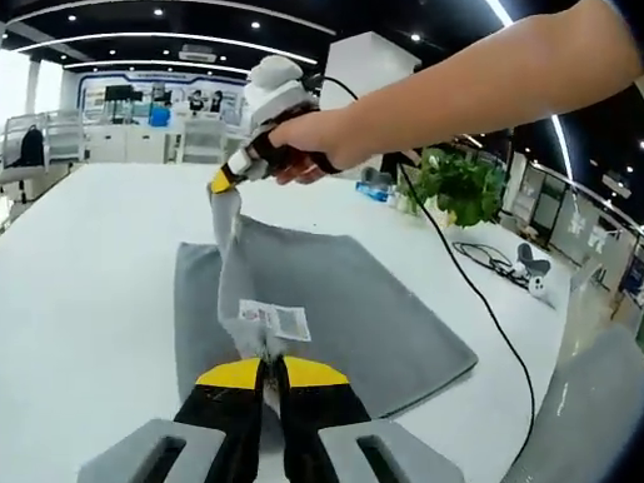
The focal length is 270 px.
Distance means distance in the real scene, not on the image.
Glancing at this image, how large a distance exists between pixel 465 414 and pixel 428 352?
10.4 centimetres

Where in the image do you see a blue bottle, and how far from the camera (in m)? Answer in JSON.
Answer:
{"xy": [373, 193], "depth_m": 1.095}

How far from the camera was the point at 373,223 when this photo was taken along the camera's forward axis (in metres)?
0.771

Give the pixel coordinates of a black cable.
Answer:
[489, 309]

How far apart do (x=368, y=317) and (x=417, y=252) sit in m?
0.348

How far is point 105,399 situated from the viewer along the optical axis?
0.434 feet

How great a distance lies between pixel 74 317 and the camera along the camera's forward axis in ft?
0.602

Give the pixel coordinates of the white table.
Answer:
(55,297)

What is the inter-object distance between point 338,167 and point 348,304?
18.7cm

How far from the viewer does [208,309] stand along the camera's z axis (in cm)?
28.0

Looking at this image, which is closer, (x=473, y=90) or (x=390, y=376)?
(x=473, y=90)

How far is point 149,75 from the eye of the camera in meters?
4.242

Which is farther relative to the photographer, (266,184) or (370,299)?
(266,184)

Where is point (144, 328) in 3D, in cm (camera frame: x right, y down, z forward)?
(-18.0, 9.2, 21.9)

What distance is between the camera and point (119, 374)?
16.0 cm

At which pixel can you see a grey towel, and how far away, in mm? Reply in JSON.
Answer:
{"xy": [354, 309], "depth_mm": 358}

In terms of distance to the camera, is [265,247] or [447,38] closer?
[265,247]

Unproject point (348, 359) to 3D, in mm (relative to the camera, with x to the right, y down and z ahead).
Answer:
(32, 128, 270)

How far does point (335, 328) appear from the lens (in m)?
0.312

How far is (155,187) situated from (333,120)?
1.957 feet

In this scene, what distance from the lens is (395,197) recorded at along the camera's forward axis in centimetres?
102.5

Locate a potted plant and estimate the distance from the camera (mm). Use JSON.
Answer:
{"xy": [460, 188], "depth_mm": 779}

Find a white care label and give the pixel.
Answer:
[271,319]
